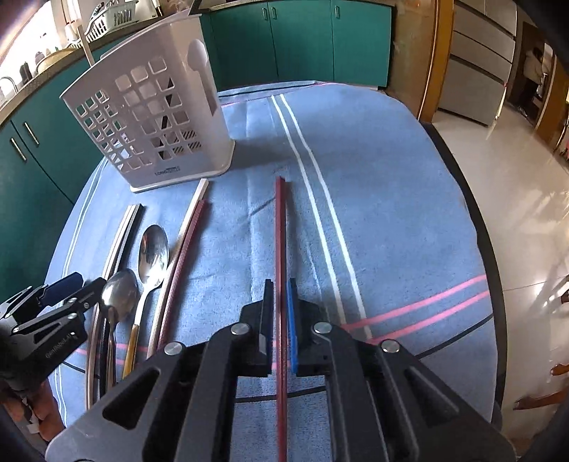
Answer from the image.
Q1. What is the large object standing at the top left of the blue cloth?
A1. A white slotted utensil holder

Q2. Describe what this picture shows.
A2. In a kitchen with green cabinets, black grippers reach over a table with a striped blue cloth, where chopsticks and spoons lie near a white slotted utensil holder.

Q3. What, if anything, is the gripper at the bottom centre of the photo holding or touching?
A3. It has a dark reddish-brown chopstick between its black jaws.

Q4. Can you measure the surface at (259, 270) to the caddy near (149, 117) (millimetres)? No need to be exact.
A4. 161

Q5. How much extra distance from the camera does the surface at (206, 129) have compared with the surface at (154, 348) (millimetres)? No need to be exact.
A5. 47

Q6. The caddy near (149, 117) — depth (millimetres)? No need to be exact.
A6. 145

